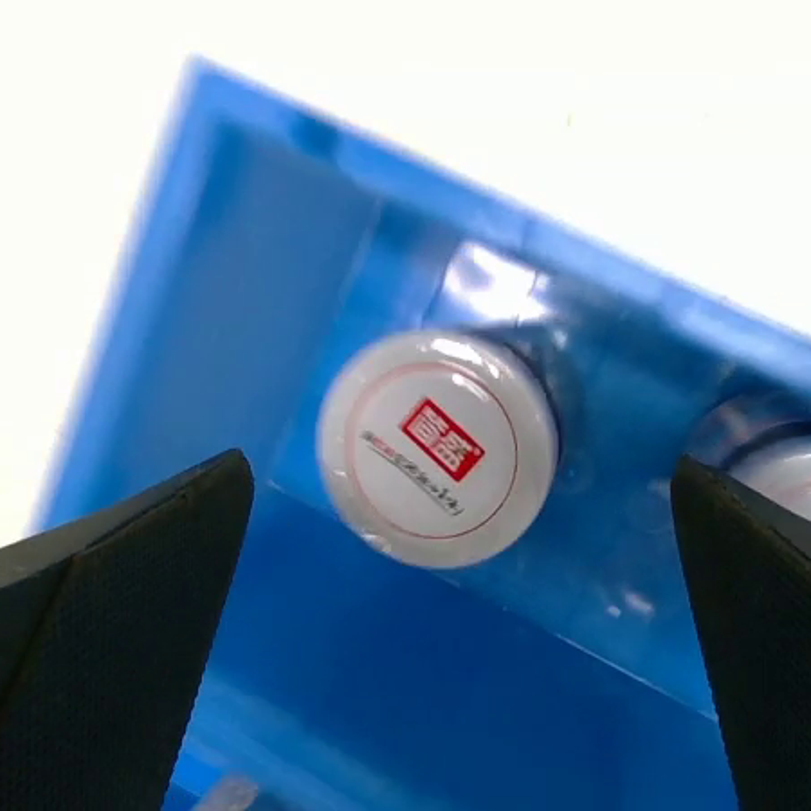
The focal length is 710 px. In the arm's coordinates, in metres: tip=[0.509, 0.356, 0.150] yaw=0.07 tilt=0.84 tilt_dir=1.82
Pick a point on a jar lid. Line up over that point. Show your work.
Jar lid: at (438, 428)
Where the gripper would land: (487, 447)
Offset right in the picture ≈ -0.013 m
Offset up in the picture ≈ 0.005 m
Picture right, in the arm's axes = (cos(yaw), sin(yaw)) = (cos(0.07), sin(0.07)) = (0.998, 0.070)
Picture up, in the arm's axes = (-sin(yaw), cos(yaw)) = (-0.070, 0.998)
Move = offset right × picture right + offset up × picture up = -0.013 × (0.998, 0.070) + 0.005 × (-0.070, 0.998) = (-0.013, 0.004) m
New position = tip + move = (0.509, 0.356) + (-0.013, 0.004) = (0.496, 0.360) m
Length of the move = √((-0.013)² + 0.004²) = 0.014 m
Already lined up (within 0.02 m)? 0.014 < 0.02, so yes
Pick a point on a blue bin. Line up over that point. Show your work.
Blue bin: at (521, 680)
Where the gripper would land: (487, 447)
Offset right in the picture ≈ 0.000 m
Offset up in the picture ≈ -0.092 m
Picture right, in the arm's axes = (cos(yaw), sin(yaw)) = (cos(0.07), sin(0.07)) = (0.998, 0.070)
Picture up, in the arm's axes = (-sin(yaw), cos(yaw)) = (-0.070, 0.998)
Move = offset right × picture right + offset up × picture up = 0.000 × (0.998, 0.070) + (-0.092) × (-0.070, 0.998) = (0.006, -0.092) m
New position = tip + move = (0.509, 0.356) + (0.006, -0.092) = (0.515, 0.264) m
Length of the move = √(0.006² + (-0.092)²) = 0.092 m
Already lined up (within 0.02 m)? 0.092 ≥ 0.02, so no
